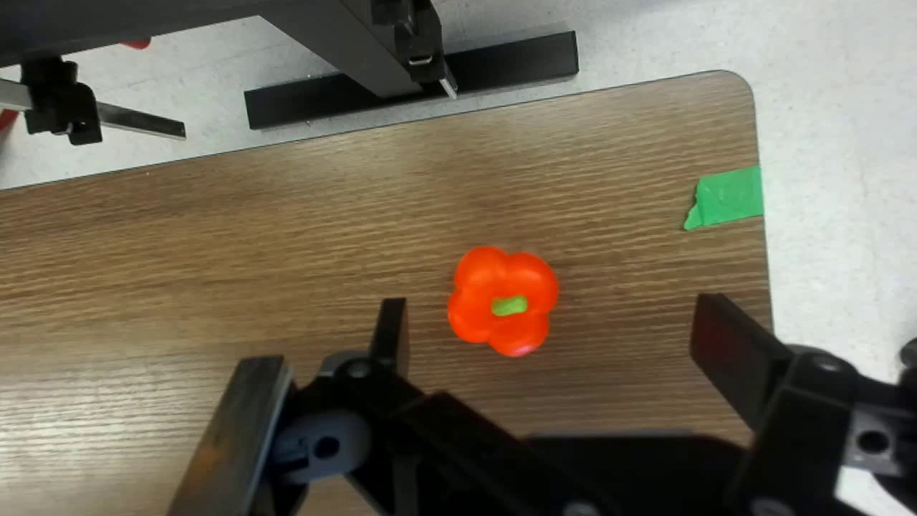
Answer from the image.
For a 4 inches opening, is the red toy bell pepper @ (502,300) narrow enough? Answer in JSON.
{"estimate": true}
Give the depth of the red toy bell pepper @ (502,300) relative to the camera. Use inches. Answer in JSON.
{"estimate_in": 9.3}
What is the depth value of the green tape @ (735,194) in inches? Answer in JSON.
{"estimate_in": 10.6}
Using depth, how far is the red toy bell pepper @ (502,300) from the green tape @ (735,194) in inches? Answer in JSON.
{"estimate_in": 5.4}
